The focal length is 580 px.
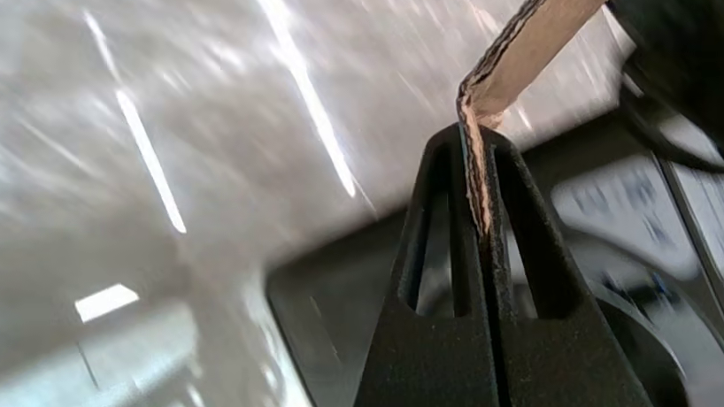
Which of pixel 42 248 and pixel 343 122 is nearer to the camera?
pixel 42 248

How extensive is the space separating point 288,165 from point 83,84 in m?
0.093

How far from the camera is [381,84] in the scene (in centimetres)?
35.4

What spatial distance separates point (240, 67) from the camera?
0.280 metres

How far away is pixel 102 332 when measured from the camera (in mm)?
200

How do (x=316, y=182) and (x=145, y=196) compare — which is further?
(x=316, y=182)

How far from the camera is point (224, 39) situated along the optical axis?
0.915ft

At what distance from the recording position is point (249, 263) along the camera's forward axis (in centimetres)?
24.5

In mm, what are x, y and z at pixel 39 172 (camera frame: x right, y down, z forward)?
(-107, -11, 202)

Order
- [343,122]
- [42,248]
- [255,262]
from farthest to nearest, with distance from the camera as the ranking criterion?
[343,122] > [255,262] > [42,248]

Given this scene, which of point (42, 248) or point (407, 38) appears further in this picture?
point (407, 38)

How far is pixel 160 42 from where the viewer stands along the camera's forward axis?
253mm

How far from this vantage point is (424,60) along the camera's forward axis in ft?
1.313

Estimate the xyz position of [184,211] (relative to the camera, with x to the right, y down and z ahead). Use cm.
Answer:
(-6.8, 0.2, 23.3)

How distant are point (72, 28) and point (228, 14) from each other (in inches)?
3.11

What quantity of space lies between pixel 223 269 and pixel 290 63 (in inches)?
4.80

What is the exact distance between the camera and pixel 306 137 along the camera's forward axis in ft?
0.961

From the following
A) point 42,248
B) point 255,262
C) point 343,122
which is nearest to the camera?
point 42,248

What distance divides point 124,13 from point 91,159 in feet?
0.231

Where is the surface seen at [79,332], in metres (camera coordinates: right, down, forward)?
(-0.089, 0.040, 0.194)

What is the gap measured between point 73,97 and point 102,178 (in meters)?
0.032

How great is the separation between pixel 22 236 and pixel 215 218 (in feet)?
0.224

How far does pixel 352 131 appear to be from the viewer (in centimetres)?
31.9
